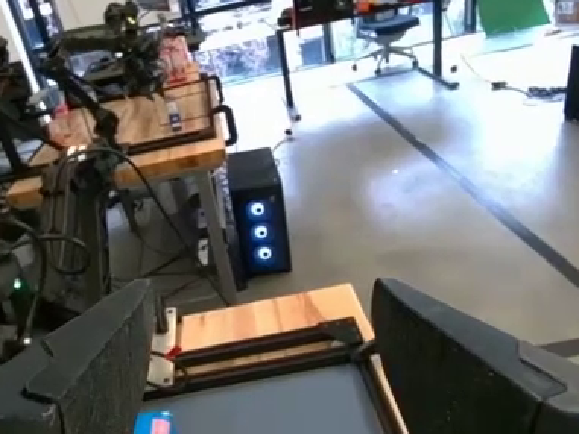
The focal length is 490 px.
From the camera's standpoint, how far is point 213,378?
0.755 m

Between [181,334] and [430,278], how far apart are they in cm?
159.9

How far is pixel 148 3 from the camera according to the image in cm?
258.0

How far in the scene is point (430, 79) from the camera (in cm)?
486.1

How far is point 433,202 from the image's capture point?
282.9 cm

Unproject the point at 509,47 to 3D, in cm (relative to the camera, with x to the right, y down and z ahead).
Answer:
(204.2, -158.7, 490.7)

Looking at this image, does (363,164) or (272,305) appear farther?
(363,164)

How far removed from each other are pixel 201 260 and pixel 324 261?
0.602m

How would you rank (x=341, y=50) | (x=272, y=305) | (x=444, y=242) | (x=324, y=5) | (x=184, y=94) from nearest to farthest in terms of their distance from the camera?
(x=272, y=305) → (x=184, y=94) → (x=444, y=242) → (x=324, y=5) → (x=341, y=50)

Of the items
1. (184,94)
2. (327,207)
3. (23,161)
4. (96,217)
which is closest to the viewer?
(96,217)

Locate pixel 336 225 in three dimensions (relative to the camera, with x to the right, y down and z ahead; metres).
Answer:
(0.246, 0.046, 2.743)

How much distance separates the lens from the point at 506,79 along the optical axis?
432.2 cm

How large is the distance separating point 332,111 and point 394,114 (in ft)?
1.846

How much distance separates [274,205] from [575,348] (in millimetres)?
1254

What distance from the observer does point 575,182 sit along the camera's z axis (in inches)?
111.87

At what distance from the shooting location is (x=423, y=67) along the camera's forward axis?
4.858 metres

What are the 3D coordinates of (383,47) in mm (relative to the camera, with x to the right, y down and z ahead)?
(861, -1580, 4755)

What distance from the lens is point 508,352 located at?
0.076 metres

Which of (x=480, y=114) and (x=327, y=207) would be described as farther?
(x=480, y=114)

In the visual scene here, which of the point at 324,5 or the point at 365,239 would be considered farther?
the point at 324,5

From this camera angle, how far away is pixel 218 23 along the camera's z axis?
4.116 meters

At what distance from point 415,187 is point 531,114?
1371mm

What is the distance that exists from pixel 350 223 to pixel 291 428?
2.102 m
